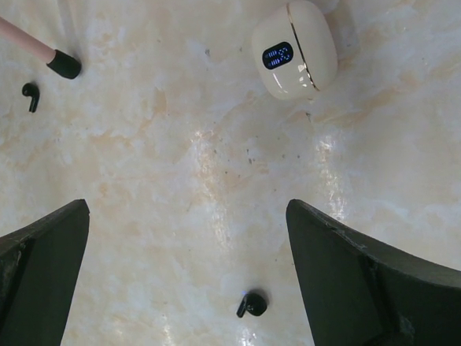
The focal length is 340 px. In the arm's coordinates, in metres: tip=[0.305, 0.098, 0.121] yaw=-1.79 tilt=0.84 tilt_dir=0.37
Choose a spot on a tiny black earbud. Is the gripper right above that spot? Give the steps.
Tiny black earbud: at (31, 90)
Spot straight below the gripper: (270, 163)
Error right in the image ~ -0.249 m
Error up in the image ~ 0.048 m
Image right, in the arm's axes = (cos(yaw), sin(yaw)) = (cos(-1.79), sin(-1.79)) = (-0.217, -0.976)
Image up, in the arm's axes = (-sin(yaw), cos(yaw)) = (0.976, -0.217)
Move = error right * image right + error up * image up = -0.249 * (-0.217, -0.976) + 0.048 * (0.976, -0.217) = (0.101, 0.233) m
Target = tip + move = (0.305, 0.098) + (0.101, 0.233) = (0.406, 0.331) m
Distance to move = sqrt(0.101**2 + 0.233**2) = 0.254 m
Lined up (within 0.02 m)? 0.254 >= 0.02, so no
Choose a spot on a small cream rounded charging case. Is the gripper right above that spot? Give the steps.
Small cream rounded charging case: at (293, 39)
Spot straight below the gripper: (270, 163)
Error right in the image ~ 0.019 m
Error up in the image ~ 0.078 m
Image right, in the arm's axes = (cos(yaw), sin(yaw)) = (cos(-1.79), sin(-1.79)) = (-0.217, -0.976)
Image up, in the arm's axes = (-sin(yaw), cos(yaw)) = (0.976, -0.217)
Move = error right * image right + error up * image up = 0.019 * (-0.217, -0.976) + 0.078 * (0.976, -0.217) = (0.072, -0.035) m
Target = tip + move = (0.305, 0.098) + (0.072, -0.035) = (0.377, 0.063) m
Distance to move = sqrt(0.072**2 + (-0.035)**2) = 0.080 m
Lined up (within 0.02 m)? 0.080 >= 0.02, so no
